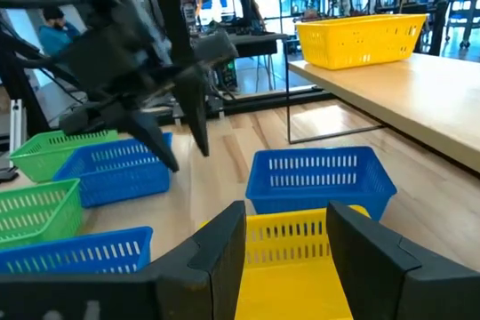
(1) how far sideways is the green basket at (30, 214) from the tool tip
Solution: 31.0 cm to the left
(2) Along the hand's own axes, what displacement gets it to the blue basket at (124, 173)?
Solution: 20.4 cm to the left, 9.8 cm down, 26.8 cm forward
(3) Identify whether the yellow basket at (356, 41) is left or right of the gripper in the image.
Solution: right
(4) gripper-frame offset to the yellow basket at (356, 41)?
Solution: 11.0 cm to the right, 7.1 cm up, 31.2 cm forward
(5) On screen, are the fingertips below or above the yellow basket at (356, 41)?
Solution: below
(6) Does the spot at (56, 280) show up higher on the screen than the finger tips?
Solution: no
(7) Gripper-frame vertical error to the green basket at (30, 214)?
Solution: 13.6 cm down
